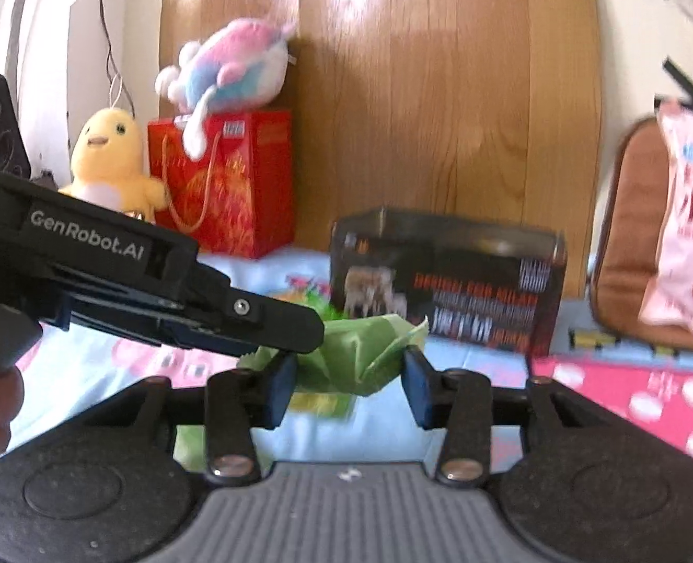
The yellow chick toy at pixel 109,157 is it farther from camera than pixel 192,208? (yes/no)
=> no
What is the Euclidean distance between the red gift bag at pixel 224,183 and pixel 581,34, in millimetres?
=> 491 millimetres
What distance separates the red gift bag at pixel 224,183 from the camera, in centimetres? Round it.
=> 49 centimetres
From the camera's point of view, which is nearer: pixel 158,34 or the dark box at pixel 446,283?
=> the dark box at pixel 446,283
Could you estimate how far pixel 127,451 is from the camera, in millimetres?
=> 55 millimetres
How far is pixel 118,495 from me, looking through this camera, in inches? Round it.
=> 2 inches
